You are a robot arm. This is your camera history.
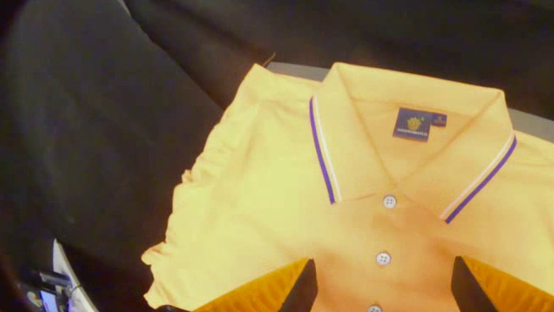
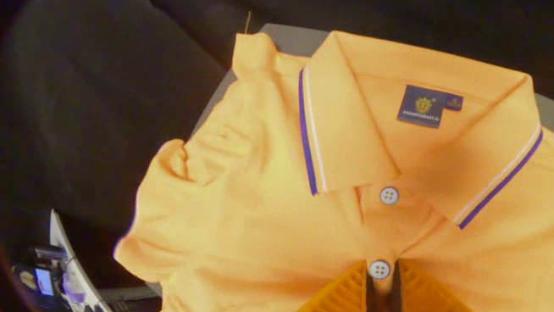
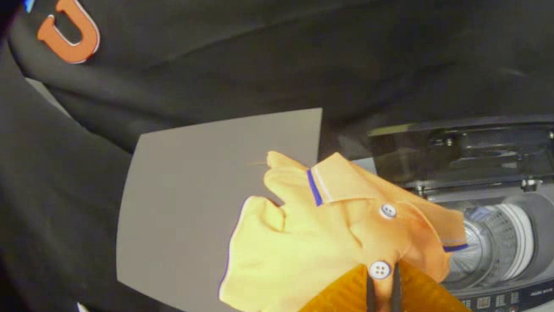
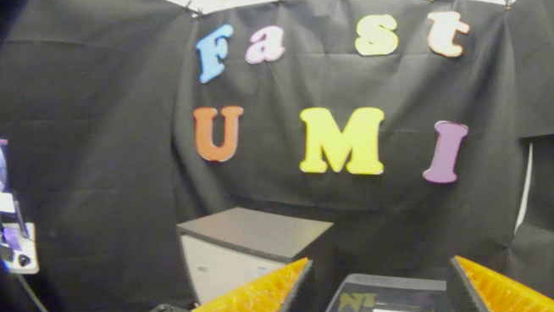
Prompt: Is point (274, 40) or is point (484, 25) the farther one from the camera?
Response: Point (274, 40).

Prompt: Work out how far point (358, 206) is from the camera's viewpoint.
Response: 109 centimeters.

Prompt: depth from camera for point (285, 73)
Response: 125 centimeters.

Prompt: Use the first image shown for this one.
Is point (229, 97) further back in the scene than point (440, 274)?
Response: Yes.

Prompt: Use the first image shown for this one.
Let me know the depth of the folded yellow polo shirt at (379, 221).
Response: 16 centimeters.

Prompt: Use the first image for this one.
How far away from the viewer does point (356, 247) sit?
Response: 16 centimeters.

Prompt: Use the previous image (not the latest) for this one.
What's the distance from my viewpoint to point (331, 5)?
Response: 47 centimeters.

